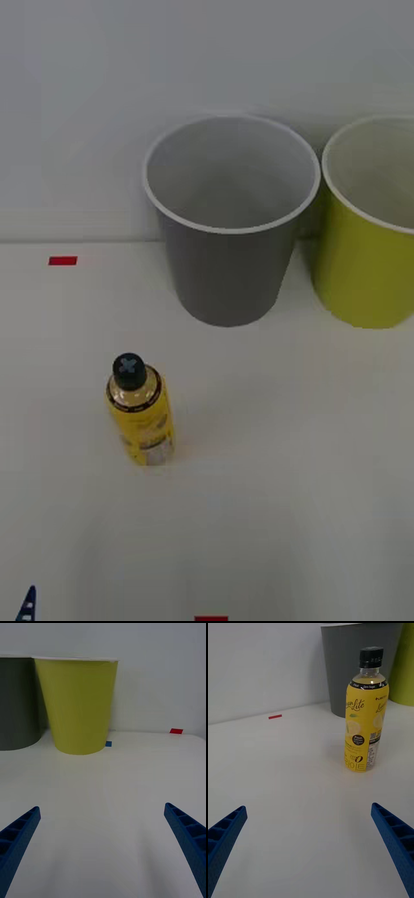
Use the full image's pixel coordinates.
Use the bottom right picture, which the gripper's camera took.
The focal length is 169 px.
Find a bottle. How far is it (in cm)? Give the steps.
Position in the image: (364, 713)
Opposite edges: (345, 708), (385, 710)
Size in pixels = sqrt((385 - 345)^2 + (710 - 708)^2) = 40 px
Physical size: about 6.0 cm
Distance = focal length * physical size / size in pixels = 169 * 6.0 / 40 = 25.4 cm
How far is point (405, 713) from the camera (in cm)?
50.4
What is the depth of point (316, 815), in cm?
26.7
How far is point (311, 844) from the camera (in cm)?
23.4
